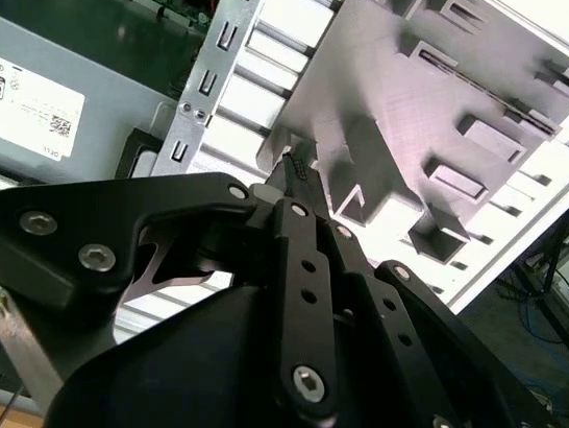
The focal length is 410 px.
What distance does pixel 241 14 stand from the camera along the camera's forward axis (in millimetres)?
166

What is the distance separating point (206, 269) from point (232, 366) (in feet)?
0.147

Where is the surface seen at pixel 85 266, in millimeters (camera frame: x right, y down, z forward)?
(-35, 9, 72)

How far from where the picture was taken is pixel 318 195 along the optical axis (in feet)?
0.486

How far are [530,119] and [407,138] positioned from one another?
3.72 inches

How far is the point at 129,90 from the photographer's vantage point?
197mm

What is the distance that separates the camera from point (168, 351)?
68 millimetres

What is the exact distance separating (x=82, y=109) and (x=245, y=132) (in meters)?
0.186

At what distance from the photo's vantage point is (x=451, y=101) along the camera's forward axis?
35.3 centimetres

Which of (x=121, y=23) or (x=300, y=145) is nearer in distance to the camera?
(x=121, y=23)

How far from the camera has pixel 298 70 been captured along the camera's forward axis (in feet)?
1.132

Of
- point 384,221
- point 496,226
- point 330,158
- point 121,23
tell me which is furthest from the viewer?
point 496,226

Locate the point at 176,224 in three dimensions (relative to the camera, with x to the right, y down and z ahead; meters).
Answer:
(-0.027, 0.003, 0.100)

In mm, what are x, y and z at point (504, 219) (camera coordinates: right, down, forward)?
(223, 6, 428)

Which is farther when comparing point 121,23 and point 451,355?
point 121,23

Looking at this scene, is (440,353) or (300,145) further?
(300,145)

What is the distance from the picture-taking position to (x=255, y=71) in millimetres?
346

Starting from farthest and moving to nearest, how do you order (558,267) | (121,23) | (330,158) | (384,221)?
1. (558,267)
2. (330,158)
3. (121,23)
4. (384,221)

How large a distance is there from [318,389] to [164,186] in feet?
0.205

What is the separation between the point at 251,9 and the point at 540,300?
1235 mm

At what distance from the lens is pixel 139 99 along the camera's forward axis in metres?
0.199

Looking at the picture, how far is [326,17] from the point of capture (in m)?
0.323

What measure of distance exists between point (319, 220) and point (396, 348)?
0.057 metres
